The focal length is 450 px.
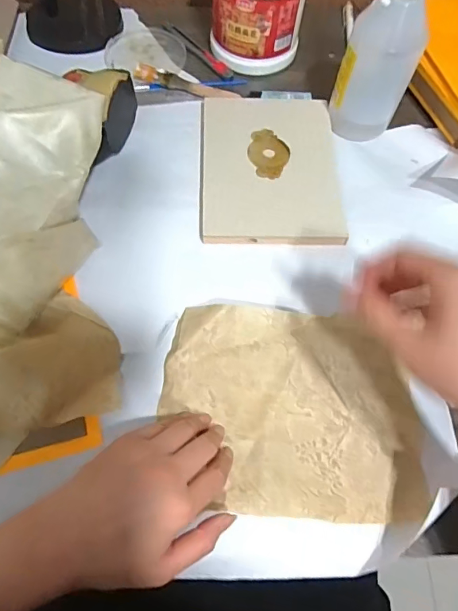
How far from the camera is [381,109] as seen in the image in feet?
1.65

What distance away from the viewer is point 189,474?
316 mm

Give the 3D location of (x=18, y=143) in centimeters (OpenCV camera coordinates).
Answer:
(-18.9, -14.5, 39.8)

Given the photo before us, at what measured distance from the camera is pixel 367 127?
516 millimetres

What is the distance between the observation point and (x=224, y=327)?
0.42 meters

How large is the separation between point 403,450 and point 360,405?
4.9 cm

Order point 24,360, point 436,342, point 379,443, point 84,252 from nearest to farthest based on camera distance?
point 436,342
point 24,360
point 379,443
point 84,252

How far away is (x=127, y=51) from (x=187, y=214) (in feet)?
0.91

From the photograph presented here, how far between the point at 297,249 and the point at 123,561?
0.32 meters

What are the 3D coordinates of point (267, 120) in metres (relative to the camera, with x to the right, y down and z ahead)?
(0.045, -0.220, 0.535)

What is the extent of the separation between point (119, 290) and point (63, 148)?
142mm

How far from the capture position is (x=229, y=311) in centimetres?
42.5

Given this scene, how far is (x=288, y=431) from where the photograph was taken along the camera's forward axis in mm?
397

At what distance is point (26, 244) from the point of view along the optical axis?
0.38 metres

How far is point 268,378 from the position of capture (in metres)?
0.41

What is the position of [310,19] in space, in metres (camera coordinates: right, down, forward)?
(0.119, -0.421, 0.660)

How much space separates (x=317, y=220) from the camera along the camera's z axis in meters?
0.48

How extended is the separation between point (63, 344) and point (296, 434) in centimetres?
21.3

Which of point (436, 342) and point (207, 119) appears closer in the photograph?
point (436, 342)

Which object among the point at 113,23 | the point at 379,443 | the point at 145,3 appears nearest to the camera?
the point at 379,443

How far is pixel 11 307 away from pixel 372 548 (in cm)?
35.5

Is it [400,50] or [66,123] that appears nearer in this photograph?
[66,123]

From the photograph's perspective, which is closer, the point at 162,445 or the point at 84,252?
the point at 162,445
